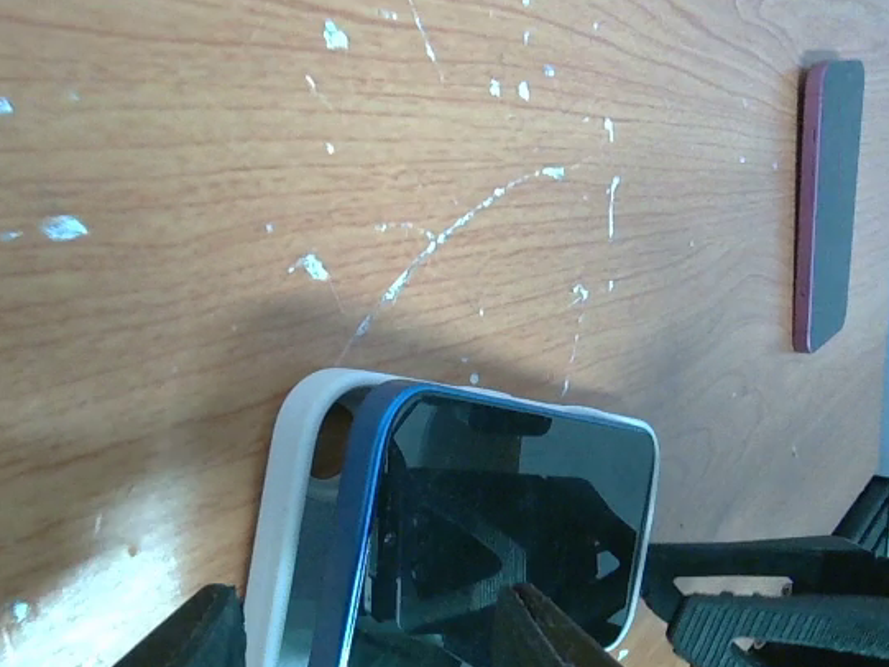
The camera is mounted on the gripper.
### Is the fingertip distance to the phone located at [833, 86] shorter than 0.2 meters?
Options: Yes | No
No

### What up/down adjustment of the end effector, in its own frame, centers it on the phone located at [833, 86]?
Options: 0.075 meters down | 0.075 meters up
0.075 meters up

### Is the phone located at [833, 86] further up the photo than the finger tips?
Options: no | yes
yes

